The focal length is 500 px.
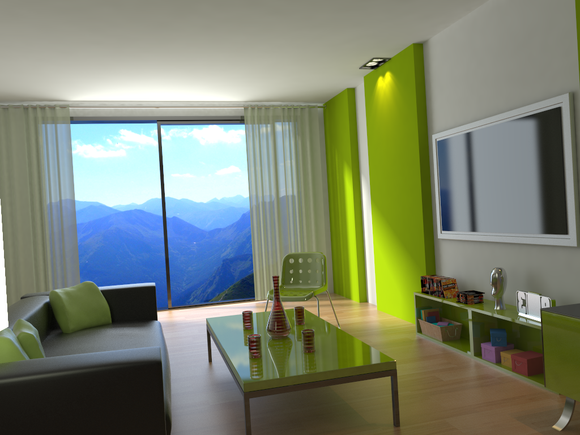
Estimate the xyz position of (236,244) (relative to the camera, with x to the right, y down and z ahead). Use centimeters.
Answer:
(-136, 70, 1275)

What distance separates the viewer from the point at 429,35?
4.43 meters

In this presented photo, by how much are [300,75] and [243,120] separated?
4.88 feet

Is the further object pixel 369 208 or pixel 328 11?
pixel 369 208

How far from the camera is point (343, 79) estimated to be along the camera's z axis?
18.7ft

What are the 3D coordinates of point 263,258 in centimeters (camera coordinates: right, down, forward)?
(-35, 54, 663)

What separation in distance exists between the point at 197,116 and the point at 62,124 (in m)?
1.62

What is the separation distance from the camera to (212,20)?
3.80 meters

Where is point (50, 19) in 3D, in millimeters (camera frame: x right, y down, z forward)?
(-1717, -1421, 3605)

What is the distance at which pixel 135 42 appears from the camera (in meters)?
4.17

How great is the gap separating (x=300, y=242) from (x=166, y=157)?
6.81 metres

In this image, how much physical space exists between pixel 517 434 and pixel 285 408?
1.25 m

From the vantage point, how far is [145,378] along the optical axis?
188 centimetres

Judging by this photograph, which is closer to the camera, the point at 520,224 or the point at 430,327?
the point at 520,224

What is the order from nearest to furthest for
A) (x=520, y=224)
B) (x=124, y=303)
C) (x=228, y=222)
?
(x=520, y=224) < (x=124, y=303) < (x=228, y=222)

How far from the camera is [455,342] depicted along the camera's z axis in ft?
13.4

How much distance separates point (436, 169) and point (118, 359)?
3.37m

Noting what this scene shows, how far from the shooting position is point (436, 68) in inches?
174

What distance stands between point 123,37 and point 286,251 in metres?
3.52

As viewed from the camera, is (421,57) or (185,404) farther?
(421,57)

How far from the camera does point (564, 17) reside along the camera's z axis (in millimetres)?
3069

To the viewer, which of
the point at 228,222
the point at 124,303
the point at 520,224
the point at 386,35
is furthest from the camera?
the point at 228,222

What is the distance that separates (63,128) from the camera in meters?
5.99
